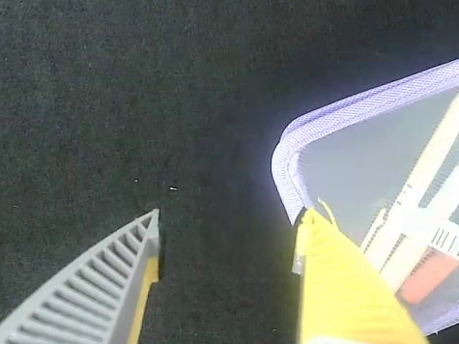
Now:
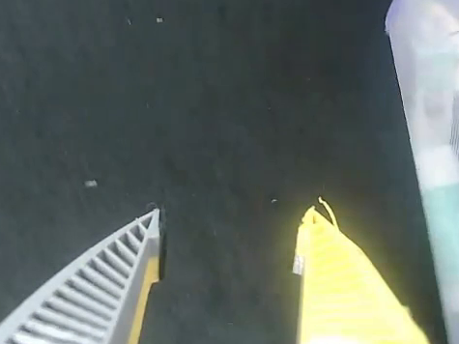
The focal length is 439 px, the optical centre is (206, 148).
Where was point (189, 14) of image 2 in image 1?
[210, 178]
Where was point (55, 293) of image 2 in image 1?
on the gripper
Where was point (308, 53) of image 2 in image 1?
hidden
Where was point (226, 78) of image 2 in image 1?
[234, 270]
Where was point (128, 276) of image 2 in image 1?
on the gripper
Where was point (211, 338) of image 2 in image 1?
out of view
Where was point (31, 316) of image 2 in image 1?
on the gripper
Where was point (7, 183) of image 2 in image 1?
out of view
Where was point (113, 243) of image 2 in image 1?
on the gripper
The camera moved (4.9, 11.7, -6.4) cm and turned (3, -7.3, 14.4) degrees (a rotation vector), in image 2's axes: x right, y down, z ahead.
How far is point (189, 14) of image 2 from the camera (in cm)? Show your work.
Match in image 1: (210, 178)
Lens distortion: small
With the camera's turn undone = (210, 178) rotated by (-3, 7.3, -14.4) degrees = (276, 192)
Shift in y = 192 - 14 = 178 px
Pixels from centre = 192 - 148 = 44 px
Depth = (focal length × move down - pixels from centre × move ahead) / shift = (439 × 11.7 - 44 × (-6.4)) / 178 = (5136.3 - (-281.6)) / 178 = 5417.9 / 178 = 30.4 cm
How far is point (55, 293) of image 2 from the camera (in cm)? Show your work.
Match in image 1: it moves with the camera, so can't triangulate
Estimated depth ≈ 9.4 cm
